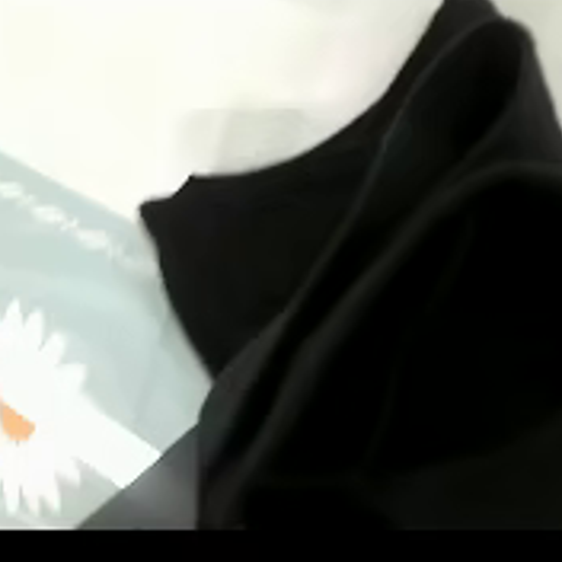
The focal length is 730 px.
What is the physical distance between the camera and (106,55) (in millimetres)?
400

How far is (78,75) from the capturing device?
411 millimetres

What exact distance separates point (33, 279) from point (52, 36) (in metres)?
0.144

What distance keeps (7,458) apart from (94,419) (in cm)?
8.4

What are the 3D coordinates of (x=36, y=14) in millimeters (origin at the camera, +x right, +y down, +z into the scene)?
(-143, -157, 424)

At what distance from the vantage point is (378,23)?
1.071 ft

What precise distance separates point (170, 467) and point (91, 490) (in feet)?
0.992

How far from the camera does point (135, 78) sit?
1.280ft

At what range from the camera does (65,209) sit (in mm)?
426

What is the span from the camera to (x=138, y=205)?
1.311 feet

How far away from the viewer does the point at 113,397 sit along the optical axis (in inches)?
16.53

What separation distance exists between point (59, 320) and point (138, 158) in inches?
4.53

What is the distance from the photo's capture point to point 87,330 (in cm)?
42.5

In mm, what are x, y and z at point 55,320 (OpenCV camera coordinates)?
(-137, 24, 436)

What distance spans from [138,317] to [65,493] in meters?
0.130

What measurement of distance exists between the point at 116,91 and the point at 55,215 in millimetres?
85

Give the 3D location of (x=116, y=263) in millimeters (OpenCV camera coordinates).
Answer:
(-94, -10, 411)

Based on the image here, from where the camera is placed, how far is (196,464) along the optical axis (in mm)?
164
